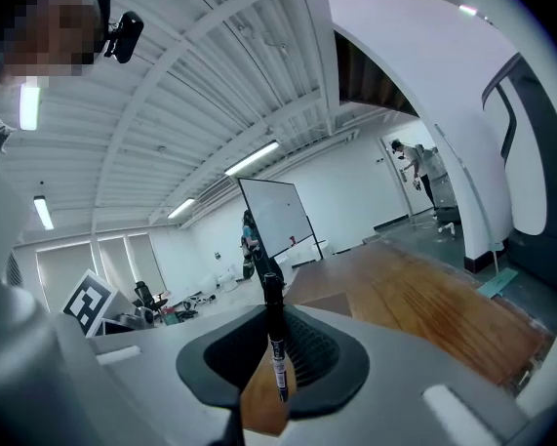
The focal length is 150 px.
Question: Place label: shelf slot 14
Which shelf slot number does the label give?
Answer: The label gives shelf slot 14.

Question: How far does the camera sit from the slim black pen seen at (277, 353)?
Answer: 9 centimetres.

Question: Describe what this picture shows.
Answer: A wide-angle view from a gripper holding a marker above a wooden table, in a white-walled room with long ceiling lights and people in the background.

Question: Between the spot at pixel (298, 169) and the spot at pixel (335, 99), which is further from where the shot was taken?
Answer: The spot at pixel (298, 169).

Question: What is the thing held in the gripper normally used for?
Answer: Writing or drawing

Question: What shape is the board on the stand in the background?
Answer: The board is rectangular.

